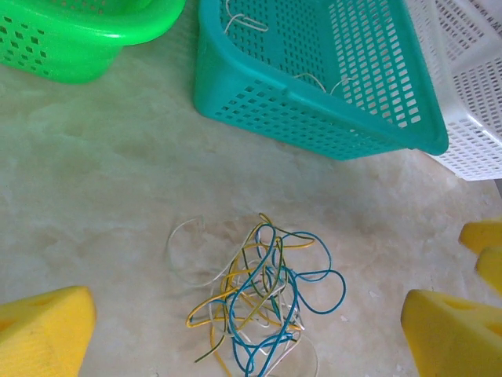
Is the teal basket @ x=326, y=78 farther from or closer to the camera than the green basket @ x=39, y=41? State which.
Farther.
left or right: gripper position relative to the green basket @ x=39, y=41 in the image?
Right.
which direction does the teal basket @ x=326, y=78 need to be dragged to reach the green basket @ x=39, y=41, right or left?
Left.
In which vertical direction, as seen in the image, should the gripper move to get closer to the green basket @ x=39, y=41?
Up.
